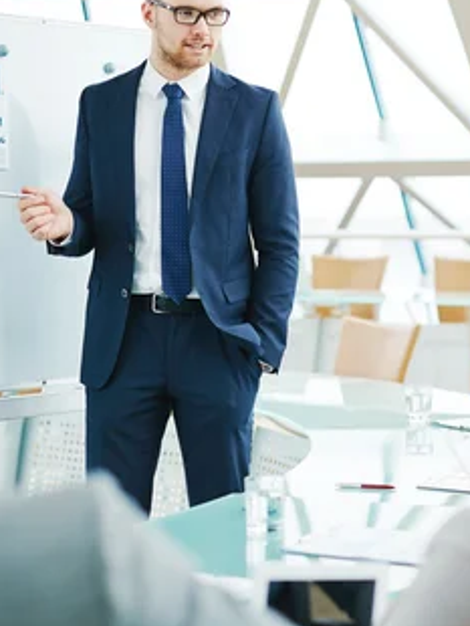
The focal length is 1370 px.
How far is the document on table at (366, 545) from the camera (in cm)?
254.4
